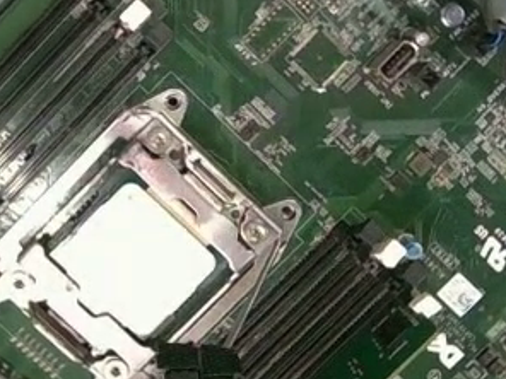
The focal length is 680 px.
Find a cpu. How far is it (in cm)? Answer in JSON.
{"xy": [127, 256], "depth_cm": 23.5}
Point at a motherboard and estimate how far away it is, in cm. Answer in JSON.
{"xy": [330, 38], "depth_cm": 23.6}
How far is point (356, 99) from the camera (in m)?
0.238
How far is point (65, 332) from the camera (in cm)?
24.2
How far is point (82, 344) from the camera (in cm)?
24.4
